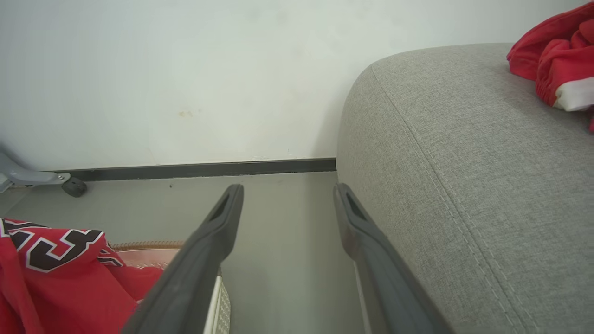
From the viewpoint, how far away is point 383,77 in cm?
31.5

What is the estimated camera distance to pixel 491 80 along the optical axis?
0.225 meters

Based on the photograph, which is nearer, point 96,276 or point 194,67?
point 96,276

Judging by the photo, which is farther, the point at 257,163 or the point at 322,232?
the point at 257,163

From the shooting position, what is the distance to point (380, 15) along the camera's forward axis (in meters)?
0.382

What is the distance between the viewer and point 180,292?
0.062 metres

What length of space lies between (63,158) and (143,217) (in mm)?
340

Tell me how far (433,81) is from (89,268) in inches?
17.19

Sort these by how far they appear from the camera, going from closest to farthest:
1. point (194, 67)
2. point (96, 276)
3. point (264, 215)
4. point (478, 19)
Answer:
point (96, 276), point (478, 19), point (194, 67), point (264, 215)

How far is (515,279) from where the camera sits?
0.386 ft

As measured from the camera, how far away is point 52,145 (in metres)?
0.609

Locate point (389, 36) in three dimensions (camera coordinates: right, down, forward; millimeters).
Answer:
(162, -265, 404)

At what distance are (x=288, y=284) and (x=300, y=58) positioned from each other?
1.455 ft

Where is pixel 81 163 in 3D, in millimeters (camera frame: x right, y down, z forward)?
(-655, -61, 657)

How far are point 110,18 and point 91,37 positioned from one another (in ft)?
0.216

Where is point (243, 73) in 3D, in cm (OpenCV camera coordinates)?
(-11.3, -22.7, 46.6)

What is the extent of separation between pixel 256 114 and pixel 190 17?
0.214m

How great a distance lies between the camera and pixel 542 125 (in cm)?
16.8

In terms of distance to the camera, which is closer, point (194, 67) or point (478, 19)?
point (478, 19)

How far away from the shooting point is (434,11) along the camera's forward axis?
14.58 inches

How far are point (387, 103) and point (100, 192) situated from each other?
0.813 metres

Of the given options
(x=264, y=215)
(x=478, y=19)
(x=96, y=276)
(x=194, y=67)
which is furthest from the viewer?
(x=264, y=215)

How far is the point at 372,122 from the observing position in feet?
0.939
